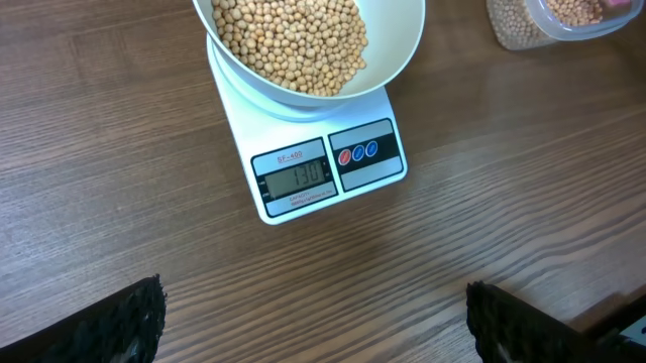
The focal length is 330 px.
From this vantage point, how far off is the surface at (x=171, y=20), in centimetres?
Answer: 29.2
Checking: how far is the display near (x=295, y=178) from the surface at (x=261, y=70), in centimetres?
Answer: 9.6
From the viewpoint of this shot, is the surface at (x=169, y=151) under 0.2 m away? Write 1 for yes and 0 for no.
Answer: 0
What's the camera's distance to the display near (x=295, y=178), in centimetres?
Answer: 29.2
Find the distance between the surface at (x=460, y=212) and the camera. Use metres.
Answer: 0.355
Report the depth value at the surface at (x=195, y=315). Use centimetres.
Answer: 27.2
